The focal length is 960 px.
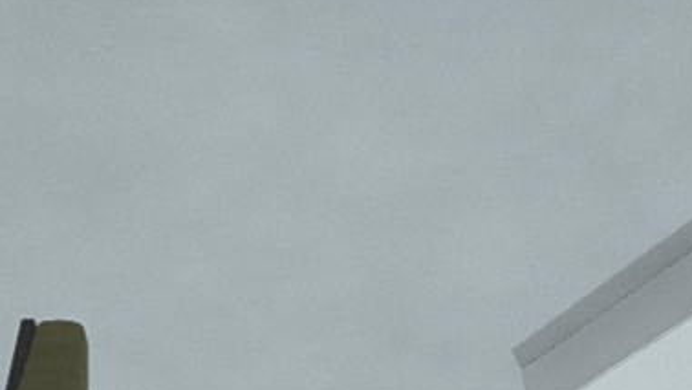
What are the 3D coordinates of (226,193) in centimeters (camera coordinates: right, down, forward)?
(-3.5, -0.1, 27.7)

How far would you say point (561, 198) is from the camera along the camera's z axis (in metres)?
0.28

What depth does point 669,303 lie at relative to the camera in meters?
0.30

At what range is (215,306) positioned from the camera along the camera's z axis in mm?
314

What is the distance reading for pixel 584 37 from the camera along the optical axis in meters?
0.24

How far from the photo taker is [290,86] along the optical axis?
0.25 meters

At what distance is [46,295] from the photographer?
307 mm

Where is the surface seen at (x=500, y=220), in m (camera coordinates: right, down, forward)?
(0.046, 0.008, 0.291)

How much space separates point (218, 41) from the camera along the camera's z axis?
0.24 meters

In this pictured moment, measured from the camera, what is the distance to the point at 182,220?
0.28 metres

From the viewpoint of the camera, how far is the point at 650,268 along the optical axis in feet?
1.01

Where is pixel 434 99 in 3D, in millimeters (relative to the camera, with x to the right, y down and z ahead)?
(24, -25, 256)

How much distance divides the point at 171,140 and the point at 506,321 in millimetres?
134
